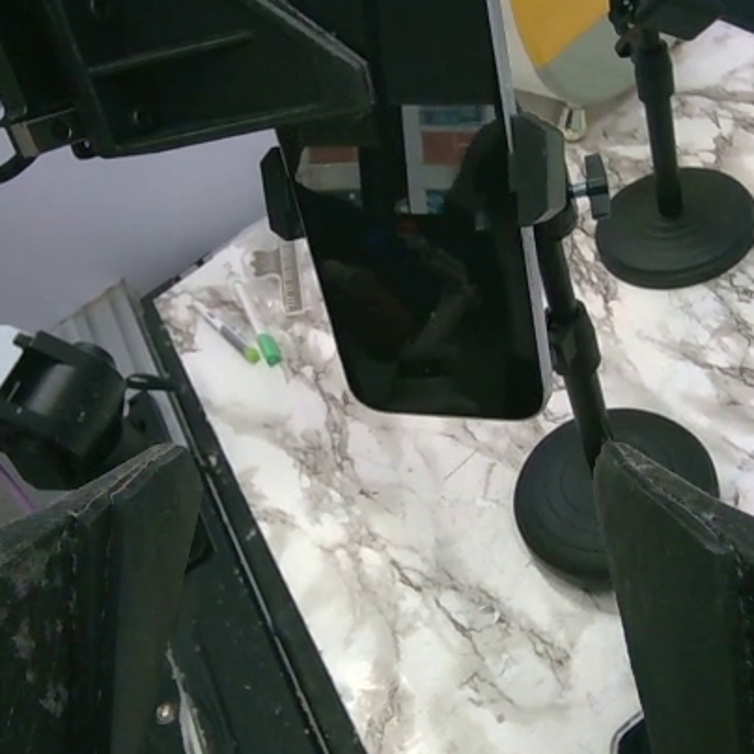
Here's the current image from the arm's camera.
Q: The stand at pixel [682, 224] would end up on which side, left or right, if the picture were turned through 180°?
A: Left
Q: In a horizontally flipped print of this photo, which half, right or left, should you tell a friend to check for the part of the stand at pixel [682, 224]?
A: Left
